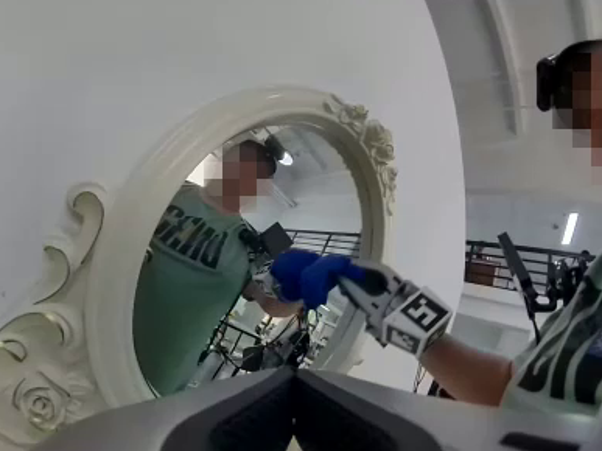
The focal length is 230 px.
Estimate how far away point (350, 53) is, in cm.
42.8
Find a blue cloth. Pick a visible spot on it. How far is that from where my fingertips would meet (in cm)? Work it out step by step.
Where the fingertips would meet: at (307, 361), depth ≈ 11.0 cm
Blue cloth: at (307, 277), depth ≈ 37.8 cm
Ahead = object depth − fingertip depth = 37.8 − 11.0 = 26.8 cm
Right of the fingertips ≈ 1.7 cm
Down from the fingertips ≈ -1.4 cm
Distance = √(ahead² + right² + down²) = √(26.8² + 1.7² + (-1.4)²) = 26.9 cm
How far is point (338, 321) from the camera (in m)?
0.548
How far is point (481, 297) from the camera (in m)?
3.294
